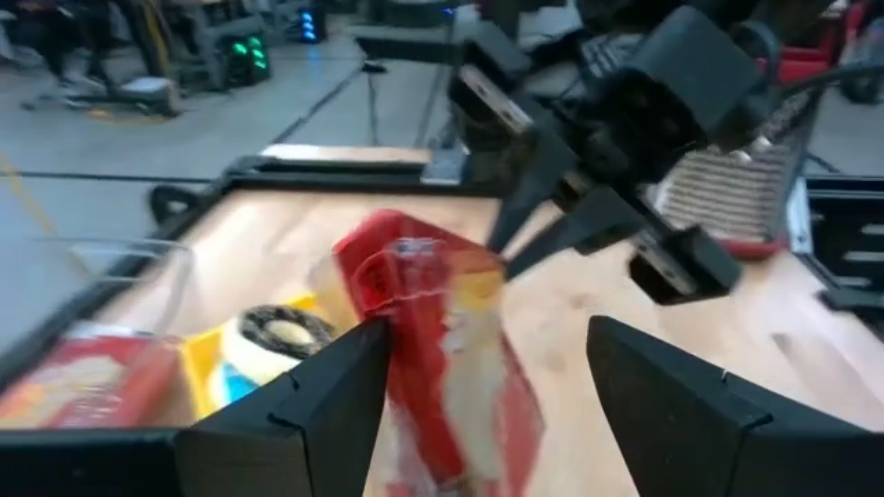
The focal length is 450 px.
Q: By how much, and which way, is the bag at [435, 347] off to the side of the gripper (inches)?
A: left by 0.5
